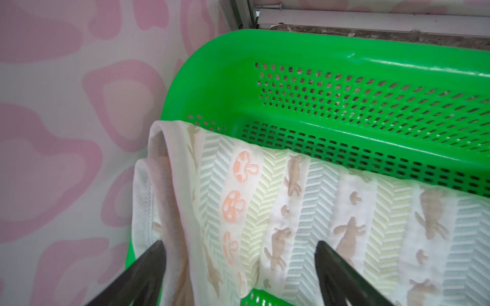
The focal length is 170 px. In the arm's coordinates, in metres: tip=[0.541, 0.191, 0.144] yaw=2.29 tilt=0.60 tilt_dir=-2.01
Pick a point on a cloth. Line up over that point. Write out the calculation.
Cloth: pixel (262, 201)
Spot straight below the gripper: (259, 211)
Gap right in the image: about 0.004 m
Gap up in the image: about 0.010 m
Image right, in the arm's axes = (cos(yaw), sin(yaw)) = (cos(2.29), sin(2.29)) = (-0.659, 0.752)
Image up, in the arm's axes = (-sin(yaw), cos(yaw)) = (-0.752, -0.659)
Move = gap right * image right + gap up * image up = 0.004 * (-0.659, 0.752) + 0.010 * (-0.752, -0.659) = (-0.010, -0.004) m
New position = tip + move = (0.541, 0.191) + (-0.010, -0.004) = (0.531, 0.187) m
Length of the move = sqrt((-0.010)^2 + (-0.004)^2) = 0.011 m
Lined up before moving (within 0.02 m)? 0.011 < 0.02, so yes
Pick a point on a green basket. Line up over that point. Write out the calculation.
Green basket: pixel (378, 106)
Spot straight below the gripper: (259, 211)
Gap right in the image: about 0.104 m
Gap up in the image: about 0.090 m
Image right, in the arm's axes = (cos(yaw), sin(yaw)) = (cos(2.29), sin(2.29)) = (-0.659, 0.752)
Image up, in the arm's axes = (-sin(yaw), cos(yaw)) = (-0.752, -0.659)
Move = gap right * image right + gap up * image up = 0.104 * (-0.659, 0.752) + 0.090 * (-0.752, -0.659) = (-0.136, 0.019) m
New position = tip + move = (0.541, 0.191) + (-0.136, 0.019) = (0.405, 0.210) m
Length of the move = sqrt((-0.136)^2 + 0.019^2) = 0.137 m
Lined up before moving (within 0.02 m)? 0.137 >= 0.02, so no
